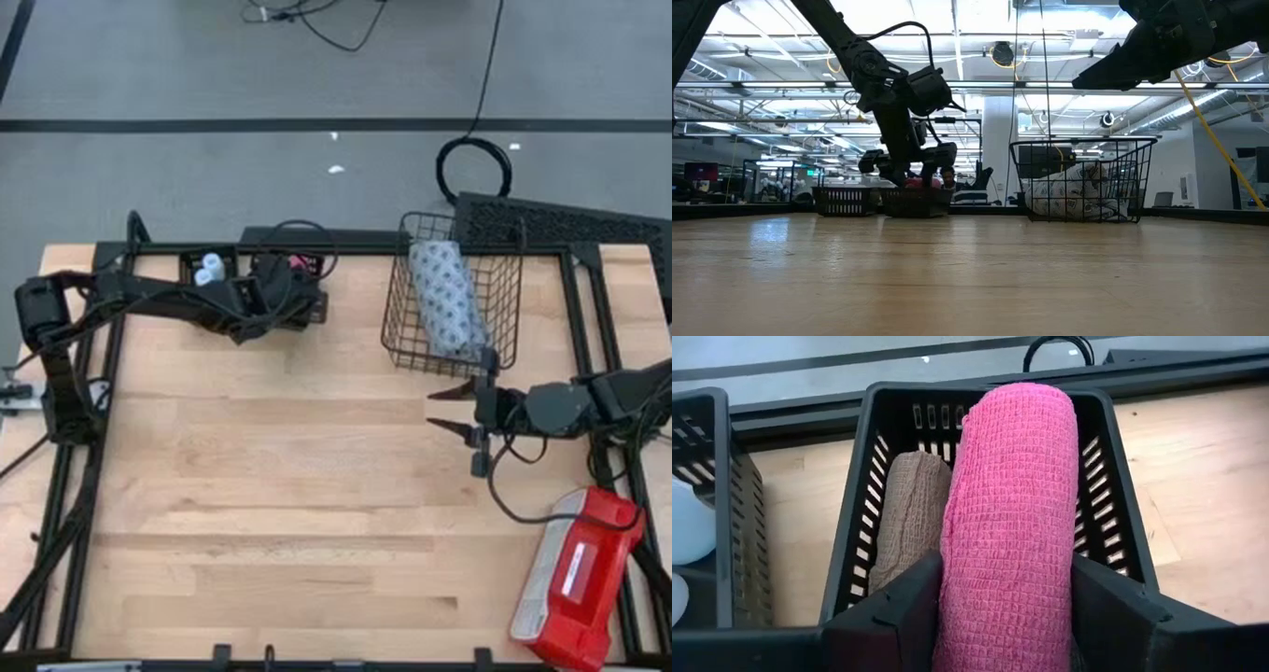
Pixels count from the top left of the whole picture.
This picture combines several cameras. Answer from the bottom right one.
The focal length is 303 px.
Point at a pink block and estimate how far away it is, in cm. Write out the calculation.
Position in the image: (1012, 496)
Edges: (943, 525), (1073, 531)
Size in the image = sqrt((1073 - 943)^2 + (531 - 525)^2) = 130 px
Physical size ≈ 4.1 cm
Depth = focal length * physical size / size in the image = 303 * 4.1 / 130 = 9.6 cm
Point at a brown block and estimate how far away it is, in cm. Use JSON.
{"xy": [909, 523], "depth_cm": 11.5}
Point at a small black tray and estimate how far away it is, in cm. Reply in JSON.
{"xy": [857, 513], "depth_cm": 10.8}
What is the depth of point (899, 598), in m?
0.069
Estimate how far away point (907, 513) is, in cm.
11.7
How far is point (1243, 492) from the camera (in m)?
0.186
